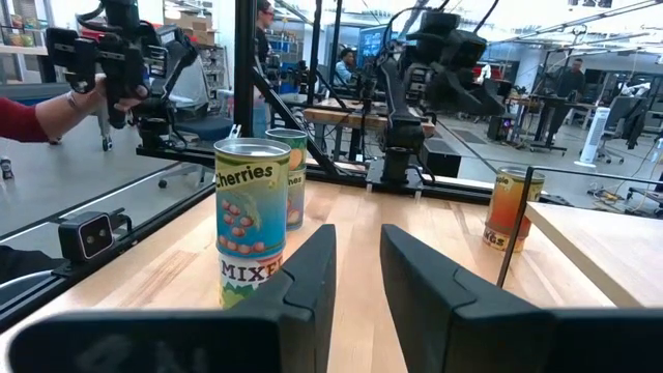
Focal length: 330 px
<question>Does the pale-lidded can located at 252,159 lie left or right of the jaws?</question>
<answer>left</answer>
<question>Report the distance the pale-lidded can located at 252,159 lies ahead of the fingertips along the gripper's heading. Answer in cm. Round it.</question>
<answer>17</answer>
